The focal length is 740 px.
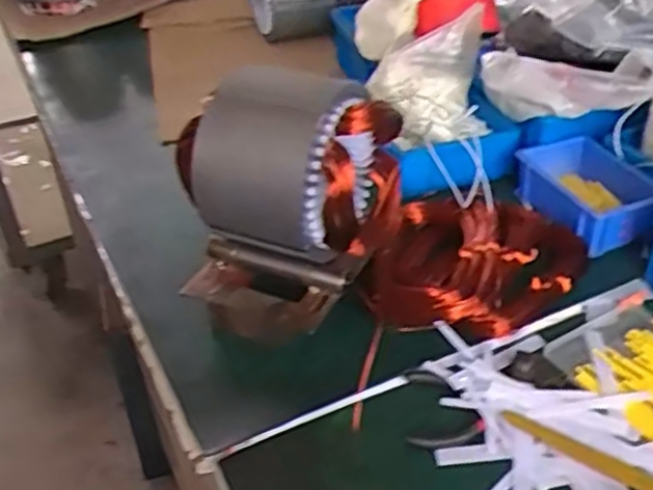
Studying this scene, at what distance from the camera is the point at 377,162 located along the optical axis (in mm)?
712

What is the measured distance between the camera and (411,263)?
72.5 cm

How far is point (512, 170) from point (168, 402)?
1.540 ft

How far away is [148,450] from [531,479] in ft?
3.728

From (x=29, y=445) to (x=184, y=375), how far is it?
3.780 ft

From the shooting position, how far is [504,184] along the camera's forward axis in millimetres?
862

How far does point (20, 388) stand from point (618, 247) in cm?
154.2

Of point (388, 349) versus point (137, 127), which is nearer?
point (388, 349)

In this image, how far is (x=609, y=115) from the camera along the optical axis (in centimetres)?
80.1

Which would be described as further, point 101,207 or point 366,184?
point 101,207

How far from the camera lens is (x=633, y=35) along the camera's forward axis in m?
0.842

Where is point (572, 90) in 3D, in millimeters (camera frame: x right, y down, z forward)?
(266, -167, 790)

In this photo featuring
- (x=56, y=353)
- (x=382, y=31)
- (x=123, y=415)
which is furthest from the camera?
(x=56, y=353)

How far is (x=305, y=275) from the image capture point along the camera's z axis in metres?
0.662

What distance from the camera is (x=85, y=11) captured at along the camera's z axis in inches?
54.59

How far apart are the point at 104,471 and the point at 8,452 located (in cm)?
22.0

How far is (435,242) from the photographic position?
29.35 inches

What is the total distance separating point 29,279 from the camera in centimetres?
187.0

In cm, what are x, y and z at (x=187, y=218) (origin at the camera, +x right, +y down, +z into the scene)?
(-14.8, -2.8, 79.9)

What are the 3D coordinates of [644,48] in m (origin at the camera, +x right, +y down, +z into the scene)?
(0.363, -0.225, 0.829)

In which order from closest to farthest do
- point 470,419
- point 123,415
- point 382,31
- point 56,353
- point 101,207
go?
point 470,419 → point 101,207 → point 382,31 → point 123,415 → point 56,353

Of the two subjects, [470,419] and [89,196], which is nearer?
[470,419]

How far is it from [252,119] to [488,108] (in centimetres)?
38.2
